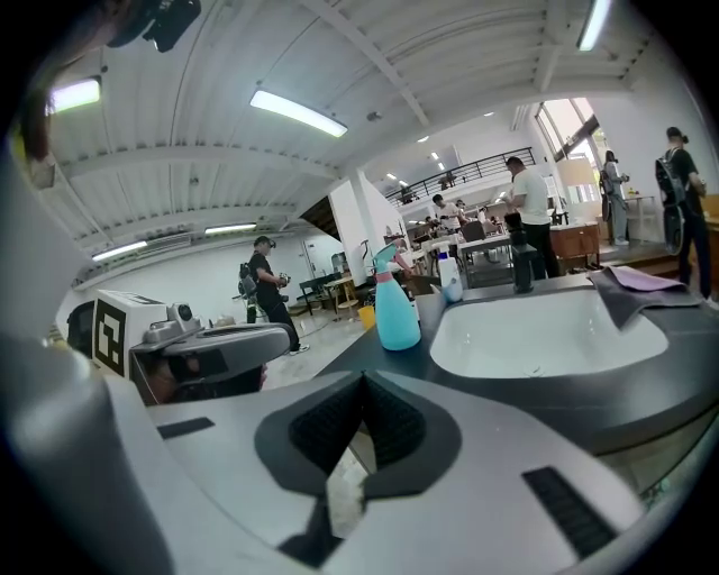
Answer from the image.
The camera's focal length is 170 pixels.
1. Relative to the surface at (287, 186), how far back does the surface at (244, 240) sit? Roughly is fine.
approx. 3ft
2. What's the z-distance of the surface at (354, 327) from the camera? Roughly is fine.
approx. 8ft
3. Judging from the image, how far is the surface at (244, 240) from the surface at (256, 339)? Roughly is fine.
approx. 17ft
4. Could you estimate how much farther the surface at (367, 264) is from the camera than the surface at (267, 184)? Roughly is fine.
approx. 4ft
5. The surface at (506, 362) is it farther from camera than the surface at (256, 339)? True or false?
true
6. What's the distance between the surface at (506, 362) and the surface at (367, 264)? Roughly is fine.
approx. 12ft
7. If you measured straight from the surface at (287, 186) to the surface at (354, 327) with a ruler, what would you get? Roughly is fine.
approx. 10ft
